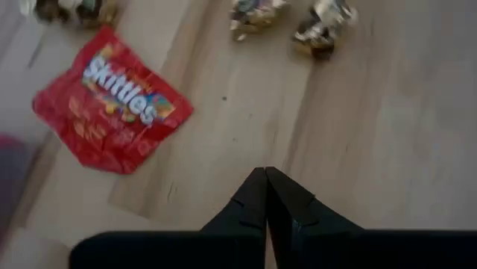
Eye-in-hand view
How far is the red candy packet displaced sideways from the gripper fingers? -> To be in line with the red candy packet, the fingertips should slide 8.6 centimetres left.
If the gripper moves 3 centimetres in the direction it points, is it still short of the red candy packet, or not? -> yep
